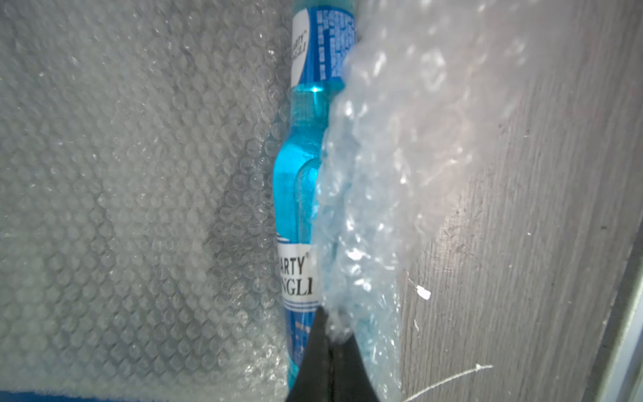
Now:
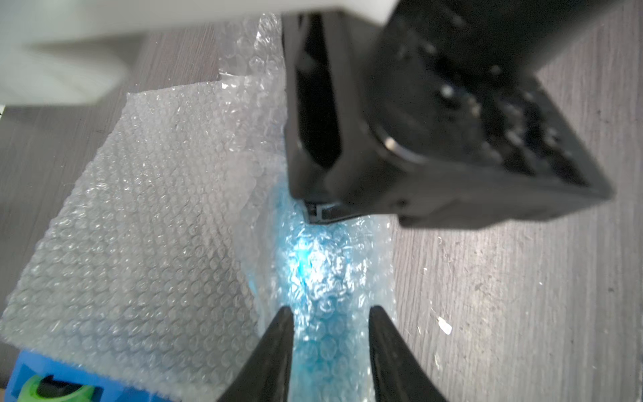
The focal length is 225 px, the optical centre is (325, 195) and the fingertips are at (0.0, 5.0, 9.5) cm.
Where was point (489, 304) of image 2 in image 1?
[471, 264]
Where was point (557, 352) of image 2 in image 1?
[536, 296]
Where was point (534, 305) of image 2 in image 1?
[519, 257]
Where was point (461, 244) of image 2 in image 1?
[442, 205]
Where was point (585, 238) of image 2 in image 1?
[588, 174]
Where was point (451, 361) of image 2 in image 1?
[430, 321]
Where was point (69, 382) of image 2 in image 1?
out of view
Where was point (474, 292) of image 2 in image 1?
[454, 255]
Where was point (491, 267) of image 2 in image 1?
[475, 226]
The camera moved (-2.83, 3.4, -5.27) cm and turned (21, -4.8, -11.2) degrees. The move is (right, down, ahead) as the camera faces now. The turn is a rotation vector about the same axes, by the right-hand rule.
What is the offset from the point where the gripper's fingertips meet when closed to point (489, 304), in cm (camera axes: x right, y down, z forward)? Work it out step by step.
Match in image 1: (471, 264)
Lens distortion: small
Without the rotation = (471, 264) rotated by (-21, 4.8, 11.2) degrees = (511, 423)
Shift in y = 423 − 304 = 119 px
Pixels from centre = 423 − 195 = 228 px
Depth = (focal length × move down − pixels from centre × move ahead) ÷ shift = (225 × 3.4 − 228 × (-5.27)) ÷ 119 = (765 − (-1201.56)) ÷ 119 = 1966.56 ÷ 119 = 16.5 cm
Right of the camera ≈ 12.0 cm
Down from the camera ≈ 7.5 cm
Offset = (right, down, depth) − fingertips = (12.0, 7.5, 16.5) − (0.0, 5.0, 9.5) = (12.0, 2.5, 7.0) cm
If I closed now, would that point be between the fingertips? no
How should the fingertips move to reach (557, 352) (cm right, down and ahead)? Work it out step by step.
Match in image 1: (536, 296)
Lens distortion: small
Without the rotation = (536, 296) rotated by (-21, 4.8, 11.2) degrees = (620, 512)
Shift in y = 512 − 352 = 160 px
Pixels from centre = 512 − 195 = 317 px
Depth = (focal length × move down − pixels from centre × move ahead) ÷ shift = (225 × 3.4 − 317 × (-5.27)) ÷ 160 = (765 − (-1670.59)) ÷ 160 = 2435.59 ÷ 160 = 15.2 cm
Right of the camera ≈ 15.7 cm
Down from the camera ≈ 10.0 cm
Offset = (right, down, depth) − fingertips = (15.7, 10.0, 15.2) − (0.0, 5.0, 9.5) = (15.7, 5.0, 5.7) cm
If I closed now, would that point be between the fingertips? no
